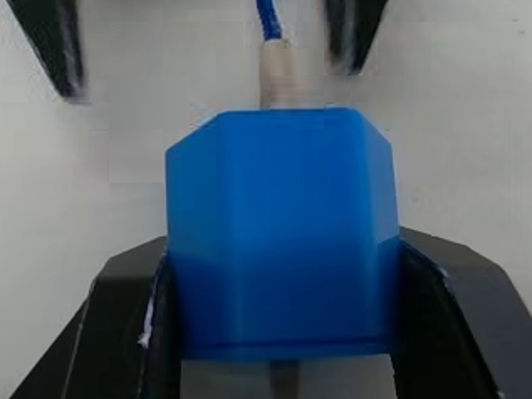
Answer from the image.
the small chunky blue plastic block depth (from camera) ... 7.9 cm
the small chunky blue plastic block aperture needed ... 2.9 cm
